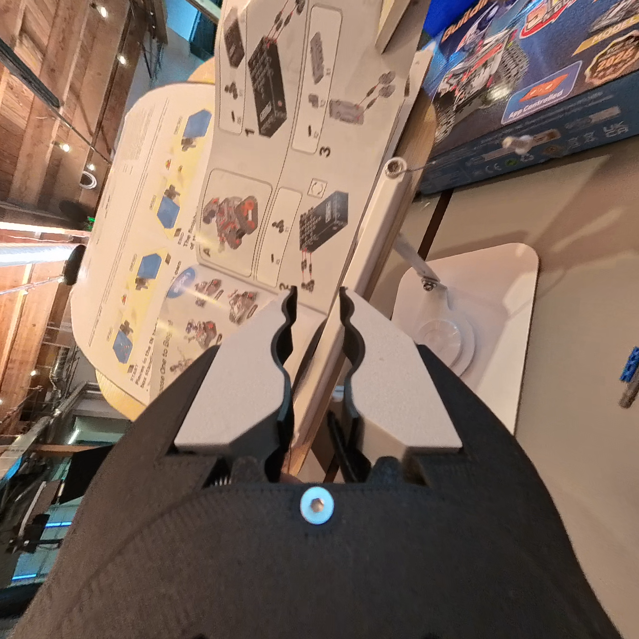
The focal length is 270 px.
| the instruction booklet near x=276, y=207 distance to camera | 200 mm |
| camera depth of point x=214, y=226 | 221 mm |
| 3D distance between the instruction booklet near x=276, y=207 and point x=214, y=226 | 59 mm |
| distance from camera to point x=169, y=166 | 245 mm |
